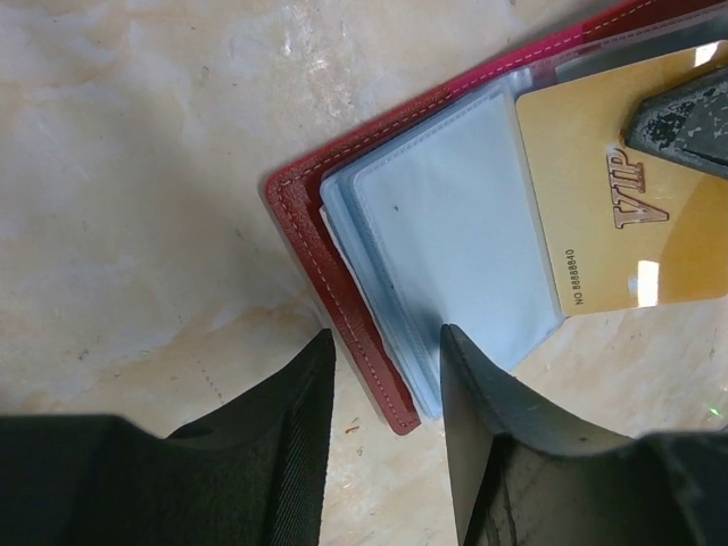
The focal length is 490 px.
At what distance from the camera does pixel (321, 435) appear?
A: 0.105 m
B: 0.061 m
A
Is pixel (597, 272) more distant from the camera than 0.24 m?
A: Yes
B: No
B
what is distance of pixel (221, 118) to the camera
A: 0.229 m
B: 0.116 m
B
